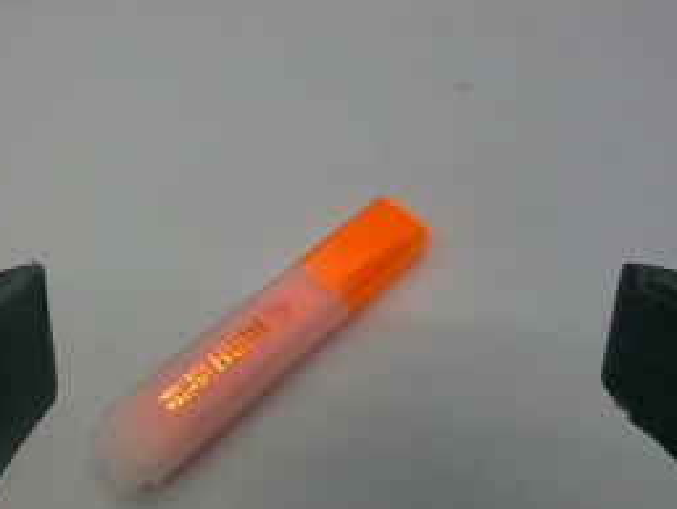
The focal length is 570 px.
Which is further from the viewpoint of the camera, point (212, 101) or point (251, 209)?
point (212, 101)

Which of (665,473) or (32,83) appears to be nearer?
(665,473)

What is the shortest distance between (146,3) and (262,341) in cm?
22.2

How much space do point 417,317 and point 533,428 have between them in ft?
0.15

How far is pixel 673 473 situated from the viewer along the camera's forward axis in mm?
162

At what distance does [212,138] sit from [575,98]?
152mm

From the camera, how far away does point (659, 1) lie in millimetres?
288

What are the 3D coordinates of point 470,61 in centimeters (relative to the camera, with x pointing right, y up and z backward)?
(5.8, 8.6, -26.3)

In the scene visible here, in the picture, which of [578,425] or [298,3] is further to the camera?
[298,3]

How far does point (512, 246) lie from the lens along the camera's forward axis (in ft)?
0.67

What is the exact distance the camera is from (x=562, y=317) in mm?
189

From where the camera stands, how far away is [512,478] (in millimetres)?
160

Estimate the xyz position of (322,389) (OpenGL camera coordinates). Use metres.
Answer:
(-0.005, -0.040, -0.174)

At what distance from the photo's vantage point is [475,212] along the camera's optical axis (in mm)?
213

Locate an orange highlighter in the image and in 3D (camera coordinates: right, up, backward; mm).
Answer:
[262,344], at (-23, -26, -166)

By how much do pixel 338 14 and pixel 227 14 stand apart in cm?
5.7

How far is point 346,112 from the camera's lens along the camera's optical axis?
9.62 inches

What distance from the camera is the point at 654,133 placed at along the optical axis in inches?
9.32
